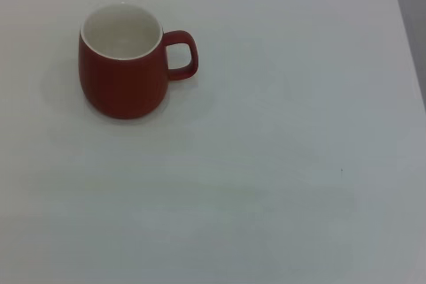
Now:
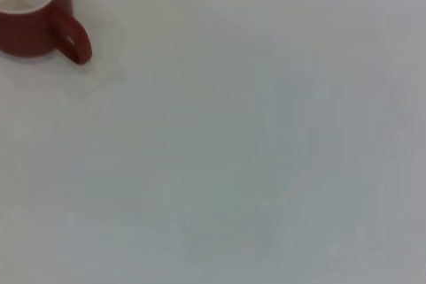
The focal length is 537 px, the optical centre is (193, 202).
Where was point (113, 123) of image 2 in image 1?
[75, 167]
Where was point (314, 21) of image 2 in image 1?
[243, 40]
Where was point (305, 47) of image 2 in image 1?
[242, 61]
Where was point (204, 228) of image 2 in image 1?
[196, 240]
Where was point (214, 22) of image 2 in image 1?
hidden
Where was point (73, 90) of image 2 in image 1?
[29, 149]
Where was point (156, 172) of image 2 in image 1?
[130, 200]
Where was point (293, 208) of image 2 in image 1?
[282, 197]
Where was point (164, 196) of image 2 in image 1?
[145, 220]
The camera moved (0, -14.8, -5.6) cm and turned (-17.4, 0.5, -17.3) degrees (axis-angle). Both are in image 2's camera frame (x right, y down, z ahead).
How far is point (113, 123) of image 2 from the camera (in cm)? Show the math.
In image 1: (75, 167)
Lens distortion: small
With the camera's turn undone = (75, 167) rotated by (17.4, -0.5, 17.3) degrees = (103, -42)
Shift in y = -42 - 123 = -165 px
Pixels from centre = -42 - 202 = -244 px
Depth = (focal length * move down - pixels from centre * move ahead) / shift = (537 * (-14.8) - (-244) * (-5.6)) / (-165) = (-7947.6 - 1366.4) / (-165) = -9314 / (-165) = 56.4 cm
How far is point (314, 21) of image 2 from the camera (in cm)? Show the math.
In image 1: (243, 40)
Lens distortion: small
With the camera's turn undone = (243, 40) rotated by (17.4, -0.5, 17.3) degrees = (325, -133)
Shift in y = -133 - 21 = -154 px
Pixels from centre = -133 - 202 = -335 px
Depth = (focal length * move down - pixels from centre * move ahead) / shift = (537 * (-14.8) - (-335) * (-5.6)) / (-154) = (-7947.6 - 1876) / (-154) = -9823.6 / (-154) = 63.8 cm
